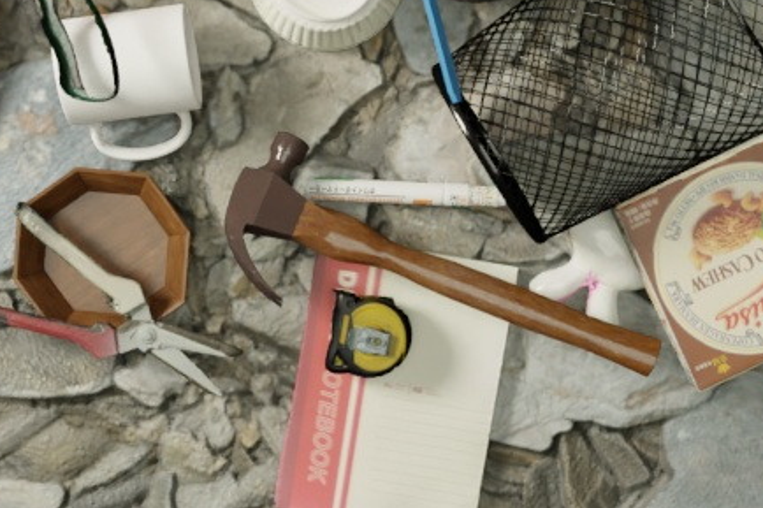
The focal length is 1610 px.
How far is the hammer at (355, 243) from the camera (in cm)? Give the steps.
Edges: (266, 160), (649, 375)
Real size across the line of sight ≈ 31.2 cm
Size in pixels = √((649 − 266)² + (375 − 160)²) = 439 px
Depth = focal length × real size / size in pixels = 1610 × 31.2 / 439 = 114.4 cm
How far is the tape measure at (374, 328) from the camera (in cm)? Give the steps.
Edges: (369, 296), (369, 378)
Real size across the line of sight ≈ 6.0 cm
Size in pixels = 378 − 296 = 82 px
Depth = focal length × real size / size in pixels = 1610 × 6.0 / 82 = 117.8 cm
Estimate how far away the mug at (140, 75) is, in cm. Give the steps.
Edges: (129, 10), (129, 161)
Real size across the line of sight ≈ 10.7 cm
Size in pixels = 161 − 10 = 151 px
Depth = focal length × real size / size in pixels = 1610 × 10.7 / 151 = 114.1 cm
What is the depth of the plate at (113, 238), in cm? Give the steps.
Edges: (14, 247), (190, 247)
Real size across the line of sight ≈ 12.8 cm
Size in pixels = 190 − 14 = 176 px
Depth = focal length × real size / size in pixels = 1610 × 12.8 / 176 = 117.1 cm
